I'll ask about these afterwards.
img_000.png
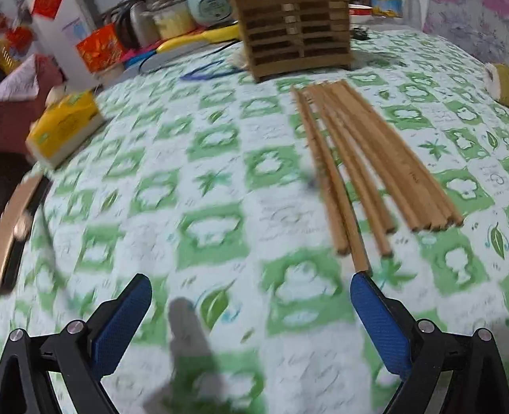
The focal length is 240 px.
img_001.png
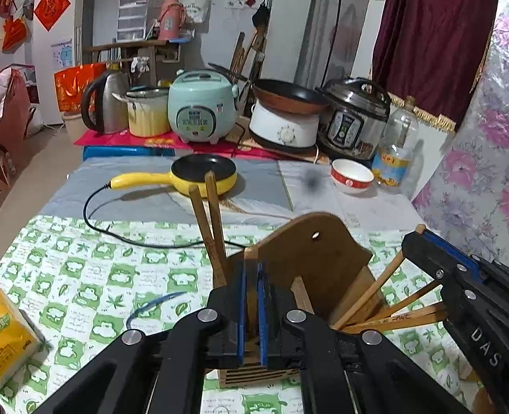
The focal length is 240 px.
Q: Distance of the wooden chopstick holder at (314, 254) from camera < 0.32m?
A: yes
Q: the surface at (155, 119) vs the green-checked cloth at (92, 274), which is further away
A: the surface at (155, 119)
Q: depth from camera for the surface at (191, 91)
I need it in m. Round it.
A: ~0.61m
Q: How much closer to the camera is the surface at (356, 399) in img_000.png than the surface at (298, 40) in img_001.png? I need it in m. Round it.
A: 1.61m
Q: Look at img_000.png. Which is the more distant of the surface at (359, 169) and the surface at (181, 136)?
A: the surface at (181, 136)
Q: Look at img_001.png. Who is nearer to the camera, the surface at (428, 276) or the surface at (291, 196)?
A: the surface at (428, 276)
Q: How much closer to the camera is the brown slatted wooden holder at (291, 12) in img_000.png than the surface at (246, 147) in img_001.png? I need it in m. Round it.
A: 0.53m
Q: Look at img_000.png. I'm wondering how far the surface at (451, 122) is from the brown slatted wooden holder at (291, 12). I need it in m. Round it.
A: ~0.22m
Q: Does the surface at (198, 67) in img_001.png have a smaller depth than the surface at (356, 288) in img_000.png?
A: no
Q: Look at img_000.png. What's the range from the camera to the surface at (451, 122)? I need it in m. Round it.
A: ~0.18m
